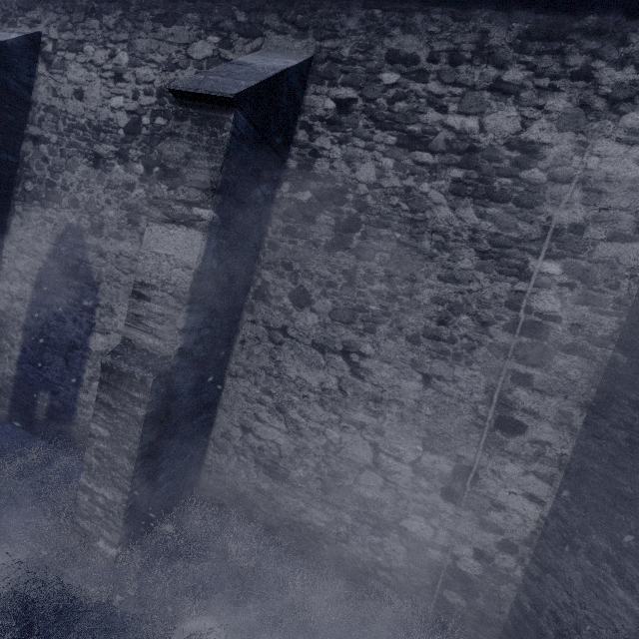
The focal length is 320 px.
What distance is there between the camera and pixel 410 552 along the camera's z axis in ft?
11.5

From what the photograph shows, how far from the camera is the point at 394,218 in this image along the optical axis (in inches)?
136

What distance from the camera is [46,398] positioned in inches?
193

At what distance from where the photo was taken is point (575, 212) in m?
3.01

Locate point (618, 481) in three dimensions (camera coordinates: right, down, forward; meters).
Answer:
(2.54, 1.38, 2.71)

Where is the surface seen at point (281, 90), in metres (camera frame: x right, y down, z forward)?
(-0.39, -2.31, 3.21)

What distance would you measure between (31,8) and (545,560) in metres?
9.60

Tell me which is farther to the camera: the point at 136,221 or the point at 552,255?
the point at 136,221

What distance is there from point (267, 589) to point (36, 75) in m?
7.63

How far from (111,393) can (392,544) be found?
11.0ft

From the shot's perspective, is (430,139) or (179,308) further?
(430,139)

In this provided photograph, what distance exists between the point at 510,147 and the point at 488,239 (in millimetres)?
901

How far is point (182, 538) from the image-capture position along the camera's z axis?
3461 mm

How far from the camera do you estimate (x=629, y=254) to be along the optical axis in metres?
2.91

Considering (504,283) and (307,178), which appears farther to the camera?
(307,178)

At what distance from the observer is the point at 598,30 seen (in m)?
2.91

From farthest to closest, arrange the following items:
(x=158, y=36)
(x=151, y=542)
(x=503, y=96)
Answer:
(x=158, y=36) → (x=151, y=542) → (x=503, y=96)

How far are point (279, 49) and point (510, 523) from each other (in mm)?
5776

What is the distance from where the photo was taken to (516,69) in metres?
3.10

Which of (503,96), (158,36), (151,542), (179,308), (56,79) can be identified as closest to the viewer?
(179,308)

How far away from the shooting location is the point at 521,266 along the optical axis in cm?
314

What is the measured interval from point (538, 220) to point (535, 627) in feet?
12.7

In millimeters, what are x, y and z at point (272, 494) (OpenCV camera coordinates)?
(-586, 2164, 3945)
